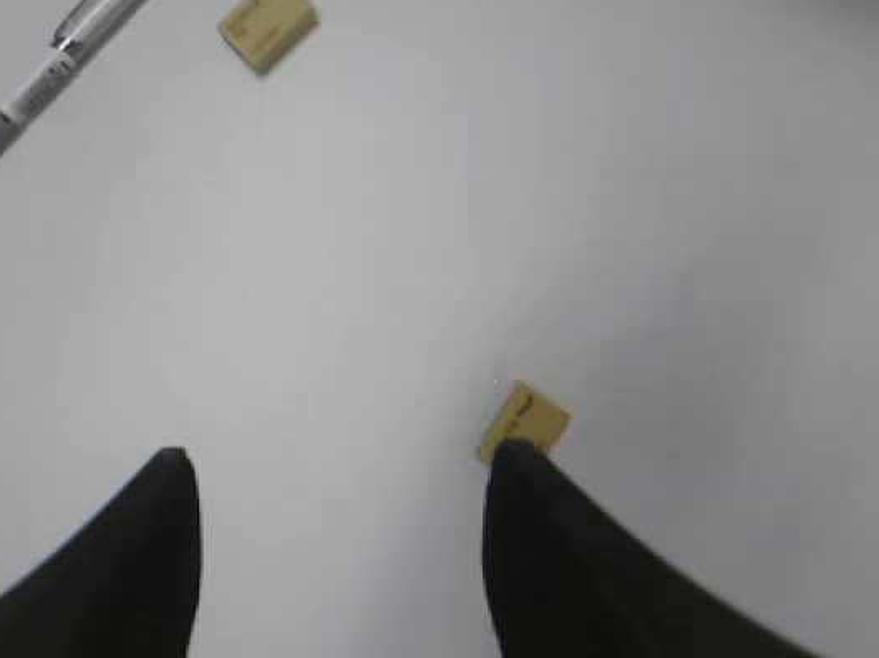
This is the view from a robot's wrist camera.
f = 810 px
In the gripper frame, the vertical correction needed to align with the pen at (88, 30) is 5 centimeters up.
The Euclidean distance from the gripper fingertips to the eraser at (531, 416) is 19 centimeters.
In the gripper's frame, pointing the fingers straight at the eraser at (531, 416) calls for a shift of 7 centimeters right and 8 centimeters down.
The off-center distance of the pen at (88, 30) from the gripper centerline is 9 centimeters left.
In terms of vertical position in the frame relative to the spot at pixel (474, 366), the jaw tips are further down.
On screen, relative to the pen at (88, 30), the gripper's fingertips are lower.
